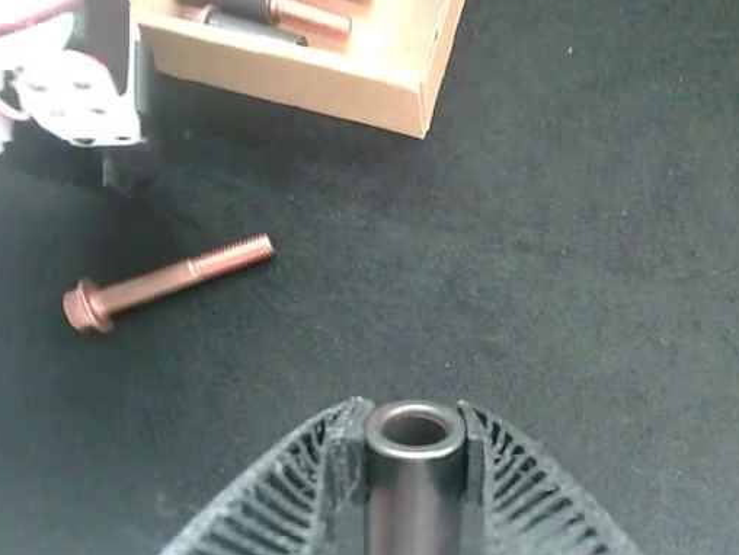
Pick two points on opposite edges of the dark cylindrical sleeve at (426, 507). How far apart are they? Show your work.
True size ≈ 1.8 cm
Opposite edges: (365, 507), (461, 507)
Apparent size = 461 − 365 = 96 px
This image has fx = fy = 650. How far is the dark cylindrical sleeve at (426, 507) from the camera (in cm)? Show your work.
Distance from the camera = focal length × true size / apparent size = 650 × 1.8 / 96 = 12.2 cm
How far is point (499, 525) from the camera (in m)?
0.097
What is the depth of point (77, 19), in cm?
16.4
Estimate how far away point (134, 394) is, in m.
0.246
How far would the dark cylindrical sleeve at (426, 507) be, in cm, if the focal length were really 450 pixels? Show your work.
Distance from the camera = focal length × true size / apparent size = 450 × 1.8 / 96 = 8.4 cm
